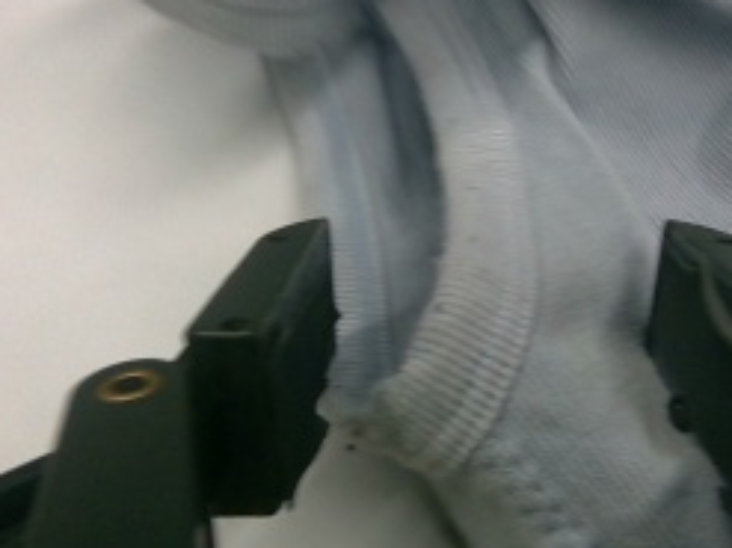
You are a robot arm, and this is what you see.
From this vantage point, how far off is the spot at 143,333? (in mm) Roughly is fine. Leave out the unit.
126
From where this photo was taken, how far away is the spot at 297,247? (in mm) Roughly is fine. Leave out the unit.
96
Figure out whether the spot at 93,389 or the spot at 493,211 is nearer the camera.
spot at 93,389
The spot at 143,333 and the spot at 493,211: distance? (in mm) Roughly is fine. Leave out the unit.
69
is the spot at 40,170 nearer to camera compared to the spot at 706,205
no
What's the straight distance from the spot at 706,205 over to the spot at 668,484? (in mm) Roughly is fine. Leave out the unit.
57
The spot at 668,484: less than 61 mm from camera?
no
